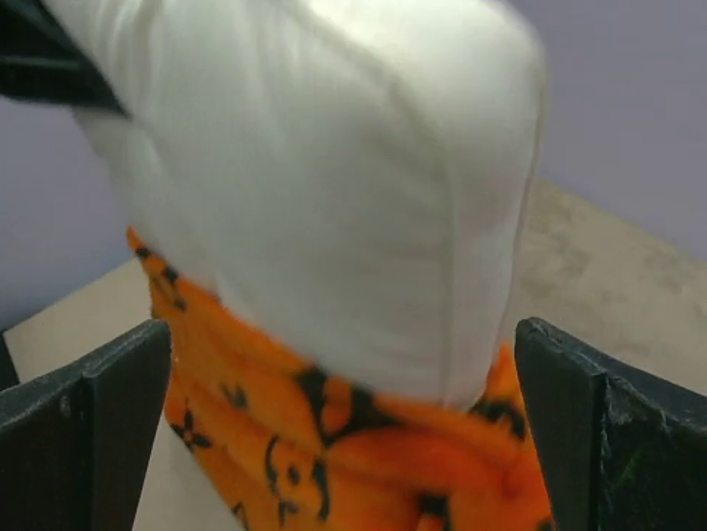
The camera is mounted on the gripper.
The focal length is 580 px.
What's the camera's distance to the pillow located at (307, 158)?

0.163 m

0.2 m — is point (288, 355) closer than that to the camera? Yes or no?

no

